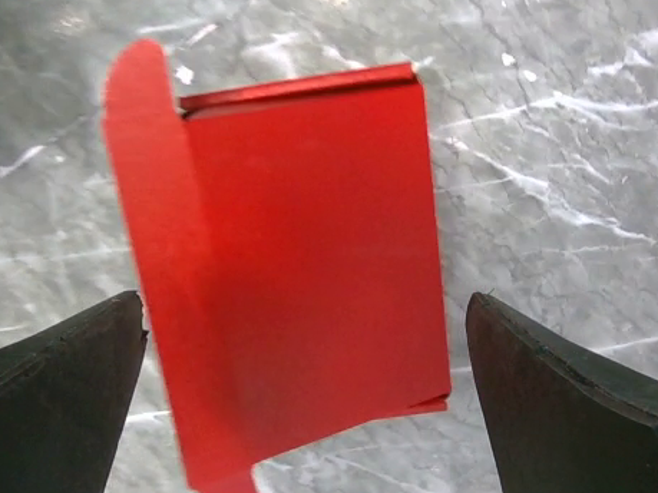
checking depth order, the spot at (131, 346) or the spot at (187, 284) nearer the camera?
The spot at (131, 346)
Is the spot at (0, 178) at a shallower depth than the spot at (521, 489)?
No
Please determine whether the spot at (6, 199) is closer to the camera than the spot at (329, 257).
No
